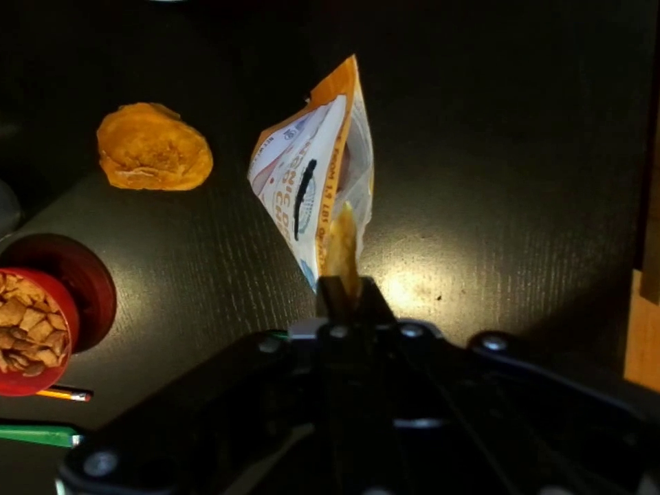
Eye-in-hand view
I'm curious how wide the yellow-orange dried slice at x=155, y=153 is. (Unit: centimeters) 9.5 cm
